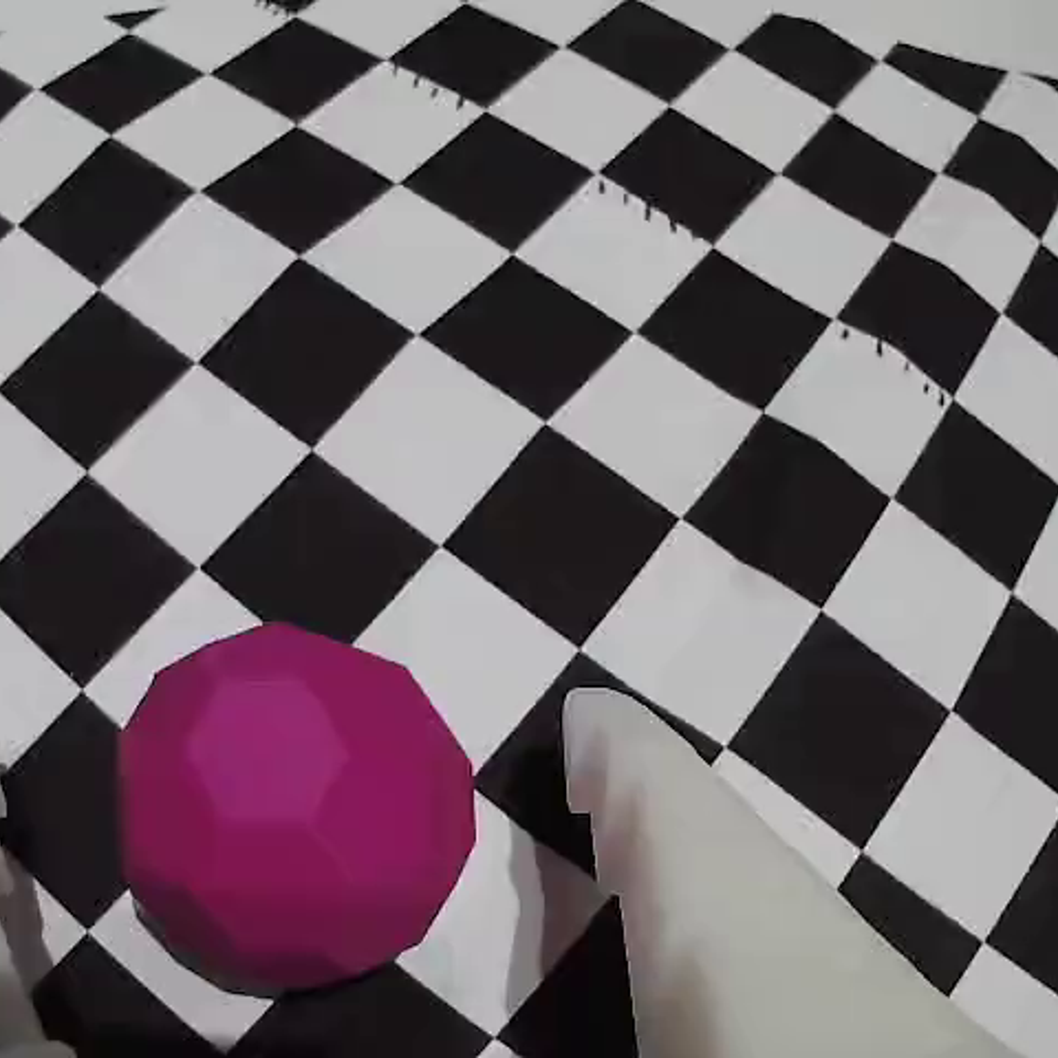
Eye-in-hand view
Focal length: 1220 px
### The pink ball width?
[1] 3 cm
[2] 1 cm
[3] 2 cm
1

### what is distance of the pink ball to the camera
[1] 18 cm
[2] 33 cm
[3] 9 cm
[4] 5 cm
3

